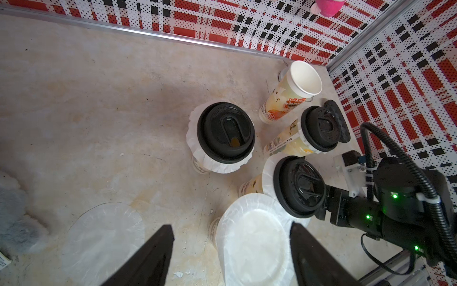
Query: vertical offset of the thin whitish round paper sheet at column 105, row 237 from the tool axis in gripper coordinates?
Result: Move the gripper 18.1 cm down.
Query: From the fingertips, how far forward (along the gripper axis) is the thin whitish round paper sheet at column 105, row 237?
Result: Roughly 11.8 cm ahead of the tips.
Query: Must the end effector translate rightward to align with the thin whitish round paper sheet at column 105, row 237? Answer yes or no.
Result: no
